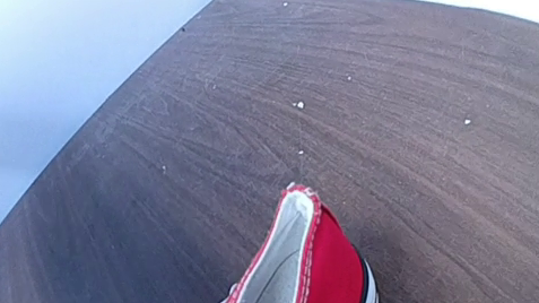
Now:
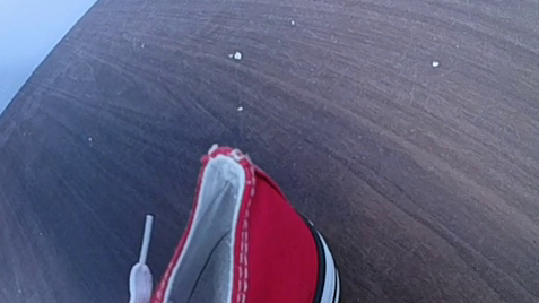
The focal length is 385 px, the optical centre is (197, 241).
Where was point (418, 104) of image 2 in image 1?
[450, 156]
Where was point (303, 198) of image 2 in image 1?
[350, 231]
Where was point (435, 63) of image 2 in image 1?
[467, 121]
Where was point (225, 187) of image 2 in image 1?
[296, 216]
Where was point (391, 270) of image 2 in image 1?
[418, 293]
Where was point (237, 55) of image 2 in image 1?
[300, 104]
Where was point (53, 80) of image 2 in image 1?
[127, 110]
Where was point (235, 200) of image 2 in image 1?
[304, 226]
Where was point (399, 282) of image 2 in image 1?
[423, 302]
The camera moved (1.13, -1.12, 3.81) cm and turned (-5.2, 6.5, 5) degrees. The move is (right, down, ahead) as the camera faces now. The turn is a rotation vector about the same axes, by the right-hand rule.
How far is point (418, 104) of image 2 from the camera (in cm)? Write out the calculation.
In image 1: (450, 156)
Lens distortion: too large to triangulate
Estimated depth ≈ 16.7 cm
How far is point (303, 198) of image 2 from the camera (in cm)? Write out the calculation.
In image 1: (350, 231)
Lens distortion: too large to triangulate
Estimated depth ≈ 18.5 cm
